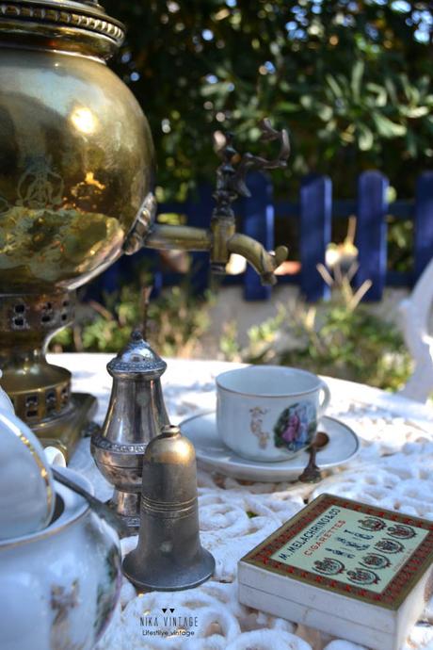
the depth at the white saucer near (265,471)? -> 80.4cm
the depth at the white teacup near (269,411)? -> 81.7cm
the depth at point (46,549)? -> 54.4cm
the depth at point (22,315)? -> 84.0cm
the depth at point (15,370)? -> 86.1cm
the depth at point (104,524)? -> 56.8cm
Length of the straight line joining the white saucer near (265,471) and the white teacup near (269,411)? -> 4.6cm
